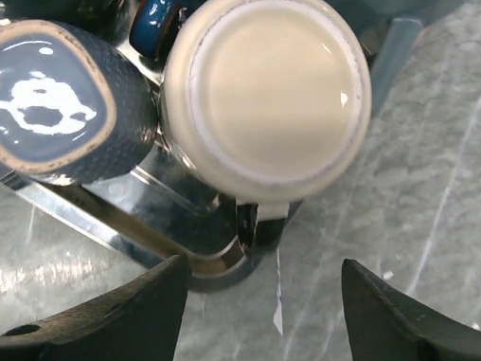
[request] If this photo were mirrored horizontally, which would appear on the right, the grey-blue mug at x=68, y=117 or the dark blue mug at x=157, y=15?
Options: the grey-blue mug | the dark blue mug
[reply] the grey-blue mug
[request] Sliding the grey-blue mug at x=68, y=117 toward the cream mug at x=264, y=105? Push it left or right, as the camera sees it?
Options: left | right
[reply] right
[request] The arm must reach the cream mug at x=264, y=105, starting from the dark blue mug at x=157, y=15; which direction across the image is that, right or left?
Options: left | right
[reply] right
